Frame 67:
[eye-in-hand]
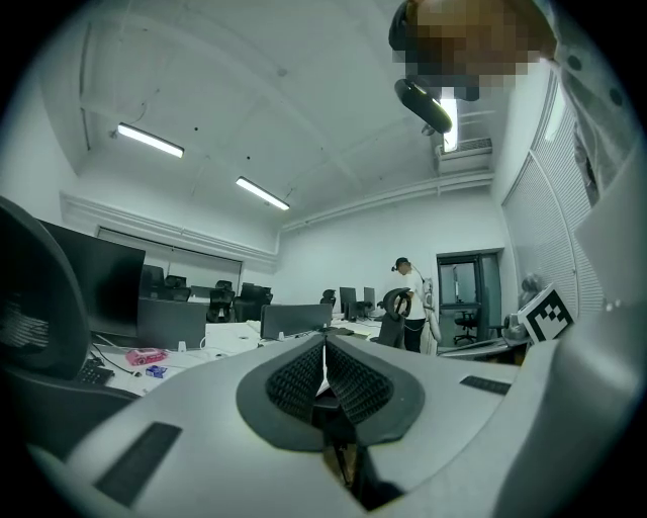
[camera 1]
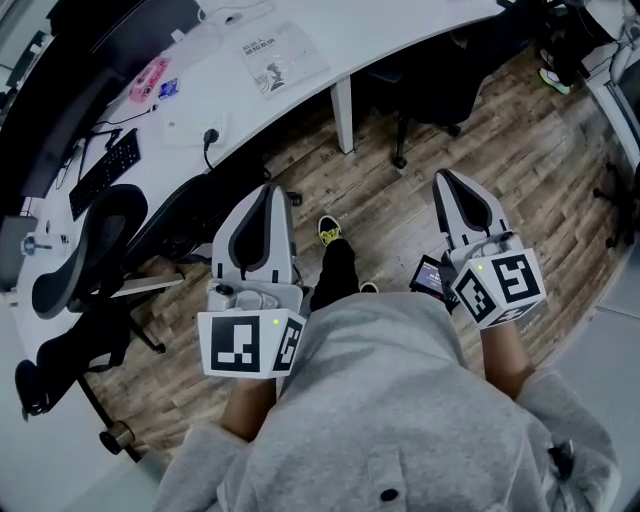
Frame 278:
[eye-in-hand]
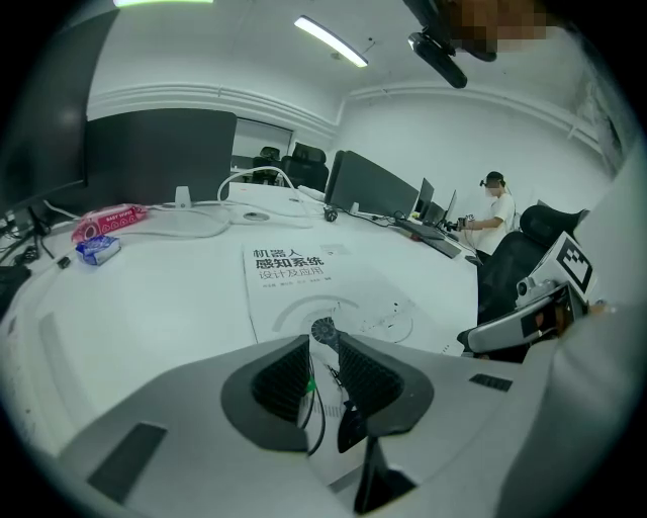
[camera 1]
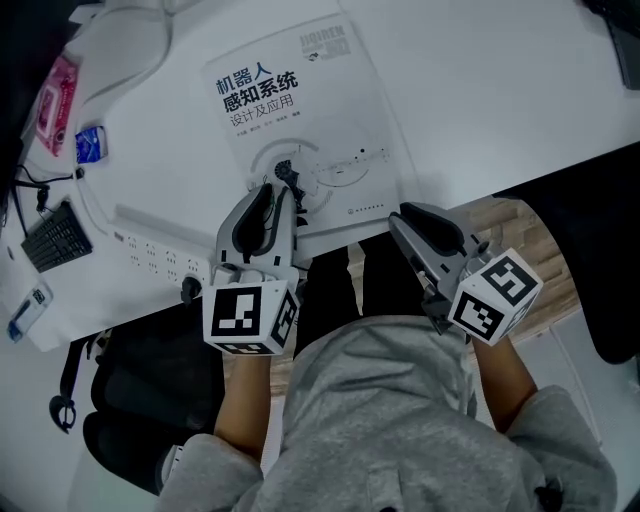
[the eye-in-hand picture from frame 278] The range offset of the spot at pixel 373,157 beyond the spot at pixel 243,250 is 7.4 feet.
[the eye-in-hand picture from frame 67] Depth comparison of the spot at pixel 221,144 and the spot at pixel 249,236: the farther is the spot at pixel 249,236.
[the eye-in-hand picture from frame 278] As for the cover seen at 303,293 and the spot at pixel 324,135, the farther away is the spot at pixel 324,135.
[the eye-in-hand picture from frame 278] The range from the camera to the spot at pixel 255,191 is 2.2 feet.
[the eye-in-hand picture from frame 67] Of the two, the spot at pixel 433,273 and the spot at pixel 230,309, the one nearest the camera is the spot at pixel 433,273.
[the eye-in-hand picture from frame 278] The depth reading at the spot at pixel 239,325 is 0.4 feet.
